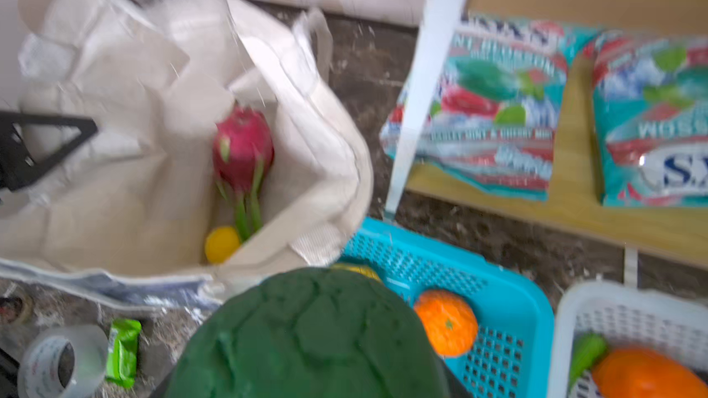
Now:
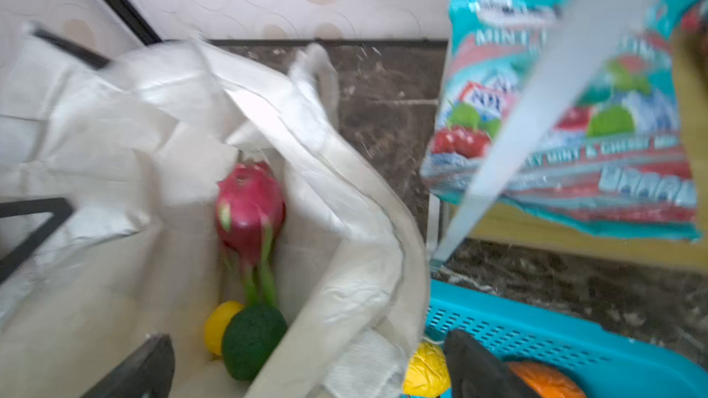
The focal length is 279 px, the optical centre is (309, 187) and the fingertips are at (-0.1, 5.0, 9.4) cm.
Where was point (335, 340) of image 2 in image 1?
[302, 225]
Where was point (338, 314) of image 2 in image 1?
[306, 213]
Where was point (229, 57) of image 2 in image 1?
[247, 6]
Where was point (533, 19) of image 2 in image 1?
[480, 30]
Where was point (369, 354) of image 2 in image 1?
[323, 233]
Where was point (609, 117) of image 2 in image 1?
[511, 112]
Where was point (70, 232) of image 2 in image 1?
[93, 148]
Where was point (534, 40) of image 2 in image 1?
[476, 47]
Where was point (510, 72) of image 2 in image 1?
[454, 68]
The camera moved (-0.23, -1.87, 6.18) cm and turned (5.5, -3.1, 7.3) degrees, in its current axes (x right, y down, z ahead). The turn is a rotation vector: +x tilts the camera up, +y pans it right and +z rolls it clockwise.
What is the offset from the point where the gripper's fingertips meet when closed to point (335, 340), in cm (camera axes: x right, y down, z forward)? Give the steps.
In image 1: (302, 225)
Lens distortion: small, but non-square pixels can throw off triangulation
Depth by eye ≈ 16.5 cm
Right of the camera ≈ 1.5 cm
Down from the camera ≈ 8.5 cm
From the fingertips = (right, down, depth) - fingertips = (1.5, 8.5, 16.5) - (-0.1, 5.0, 9.4) = (1.6, 3.5, 7.1) cm
Would closing now pinch that exact spot? no
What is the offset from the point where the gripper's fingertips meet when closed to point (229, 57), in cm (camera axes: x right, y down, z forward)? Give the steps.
In image 1: (247, 6)
Lens distortion: small, but non-square pixels can throw off triangulation
Depth by eye ≈ 19.0 cm
Right of the camera ≈ -5.5 cm
Down from the camera ≈ -8.3 cm
From the fingertips = (right, down, depth) - fingertips = (-5.5, -8.3, 19.0) - (-0.1, 5.0, 9.4) = (-5.4, -13.3, 9.6) cm
Would closing now pinch that exact spot? no
